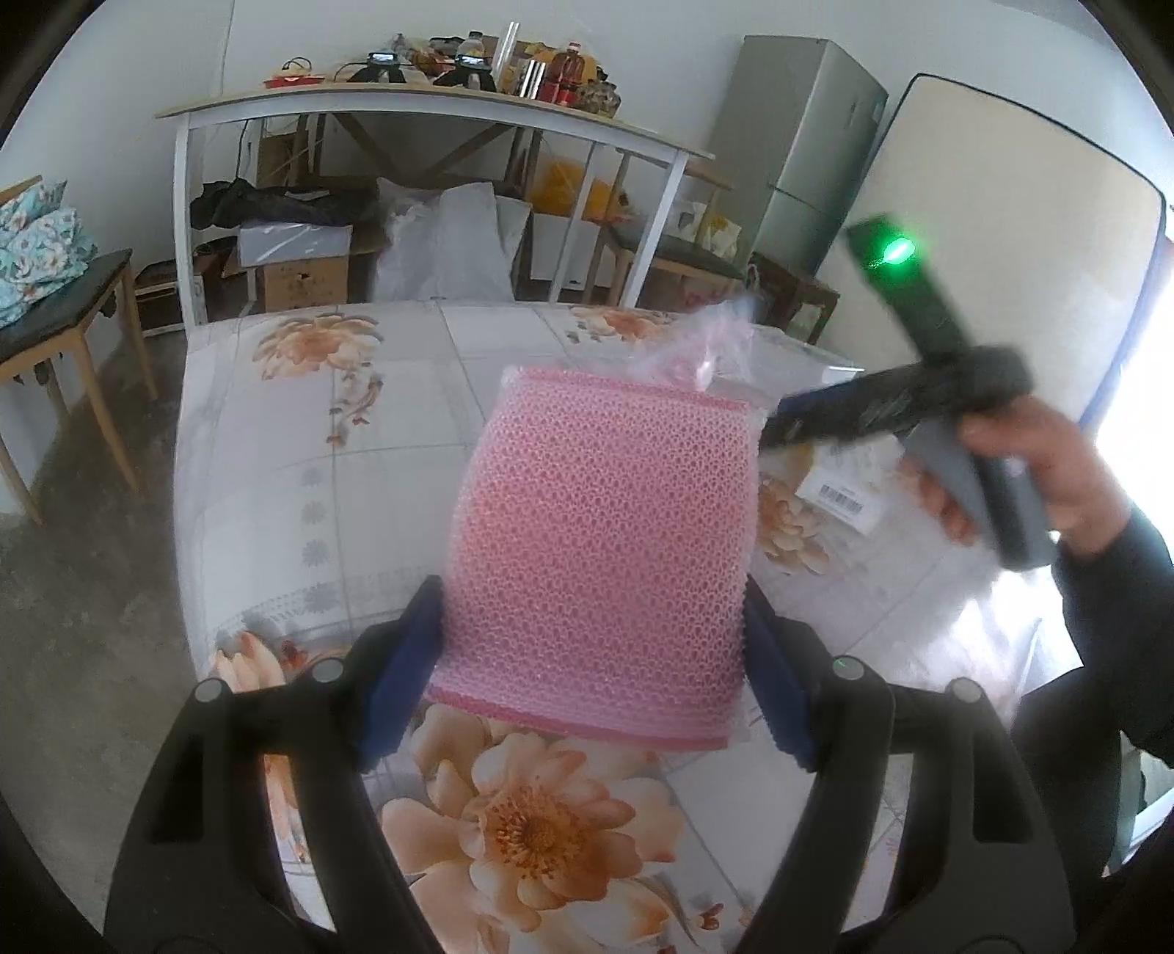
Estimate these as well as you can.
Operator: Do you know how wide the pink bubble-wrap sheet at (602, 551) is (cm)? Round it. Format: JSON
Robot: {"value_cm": 8}
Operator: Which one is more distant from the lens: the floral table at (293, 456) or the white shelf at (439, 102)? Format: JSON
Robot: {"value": "white shelf"}
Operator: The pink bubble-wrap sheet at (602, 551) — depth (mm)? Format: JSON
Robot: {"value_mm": 113}
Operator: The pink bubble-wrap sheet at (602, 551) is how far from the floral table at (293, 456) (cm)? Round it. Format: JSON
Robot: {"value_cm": 20}
